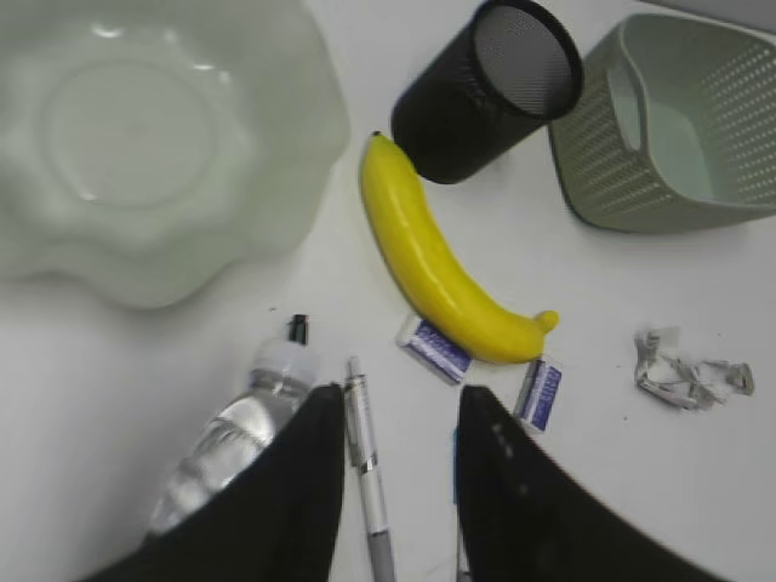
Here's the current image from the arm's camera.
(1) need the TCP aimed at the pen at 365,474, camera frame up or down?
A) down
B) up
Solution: A) down
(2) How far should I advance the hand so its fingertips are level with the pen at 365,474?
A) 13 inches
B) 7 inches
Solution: B) 7 inches
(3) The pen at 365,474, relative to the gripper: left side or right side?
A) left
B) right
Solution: A) left
